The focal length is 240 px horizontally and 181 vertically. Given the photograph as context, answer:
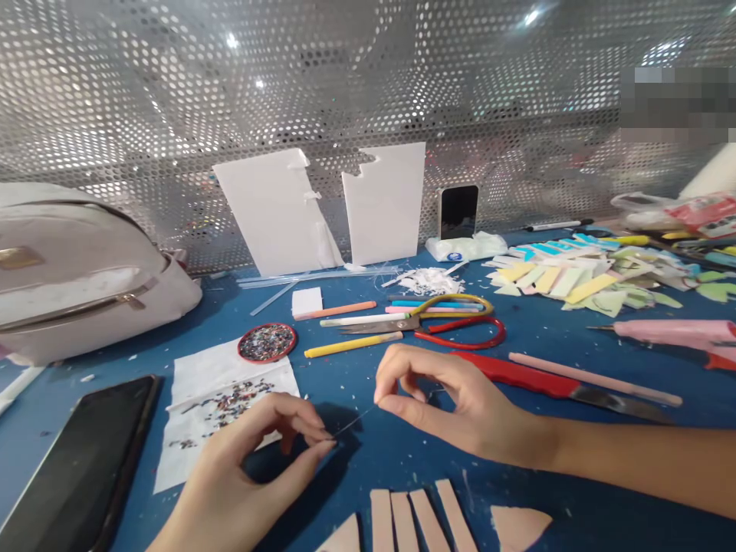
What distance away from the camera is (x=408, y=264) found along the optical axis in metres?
0.47

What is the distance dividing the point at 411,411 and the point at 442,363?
4.6 cm

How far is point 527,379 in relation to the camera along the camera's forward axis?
24.5 cm

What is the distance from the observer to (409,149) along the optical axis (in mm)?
376

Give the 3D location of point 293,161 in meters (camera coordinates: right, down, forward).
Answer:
(-0.116, -0.235, 0.353)

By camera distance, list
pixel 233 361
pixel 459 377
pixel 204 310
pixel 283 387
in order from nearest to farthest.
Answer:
pixel 459 377 < pixel 283 387 < pixel 233 361 < pixel 204 310

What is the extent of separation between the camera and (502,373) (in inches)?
9.90

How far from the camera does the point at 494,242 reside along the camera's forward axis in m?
0.47

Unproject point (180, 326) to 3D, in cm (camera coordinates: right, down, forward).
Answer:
(-29.2, 10.4, 34.7)

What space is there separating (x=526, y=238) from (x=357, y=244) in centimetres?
36.5

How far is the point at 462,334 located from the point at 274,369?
23.5 centimetres

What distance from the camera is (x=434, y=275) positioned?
409 millimetres

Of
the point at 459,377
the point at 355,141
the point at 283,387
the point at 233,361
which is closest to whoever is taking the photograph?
the point at 459,377

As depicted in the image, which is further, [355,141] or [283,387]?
[355,141]

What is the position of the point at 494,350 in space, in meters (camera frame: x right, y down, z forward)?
(0.142, 0.113, 0.288)

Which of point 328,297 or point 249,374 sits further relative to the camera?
point 328,297

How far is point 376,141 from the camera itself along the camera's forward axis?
0.43 metres

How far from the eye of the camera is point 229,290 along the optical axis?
1.387 feet

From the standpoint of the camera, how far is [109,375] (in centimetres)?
27.1

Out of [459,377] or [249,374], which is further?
[249,374]

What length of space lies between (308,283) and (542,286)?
35.8 centimetres

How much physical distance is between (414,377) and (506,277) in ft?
0.89

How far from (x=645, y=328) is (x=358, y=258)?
0.37m
